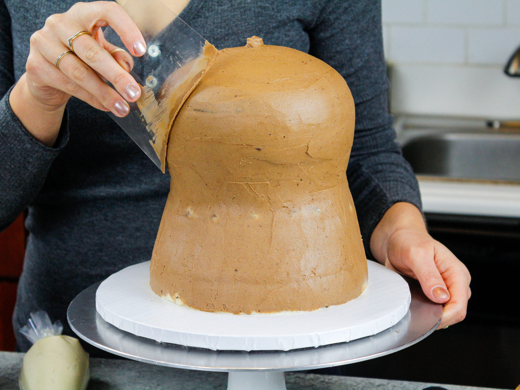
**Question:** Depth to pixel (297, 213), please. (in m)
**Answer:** 0.665m

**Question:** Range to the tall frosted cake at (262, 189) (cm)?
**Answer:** 66.2cm

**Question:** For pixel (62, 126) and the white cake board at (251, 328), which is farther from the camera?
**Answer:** Pixel (62, 126)

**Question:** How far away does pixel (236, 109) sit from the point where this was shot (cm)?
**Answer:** 64.3cm

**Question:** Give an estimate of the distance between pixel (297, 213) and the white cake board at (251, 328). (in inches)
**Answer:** 4.0in

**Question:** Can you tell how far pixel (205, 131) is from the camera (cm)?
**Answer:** 65.4cm

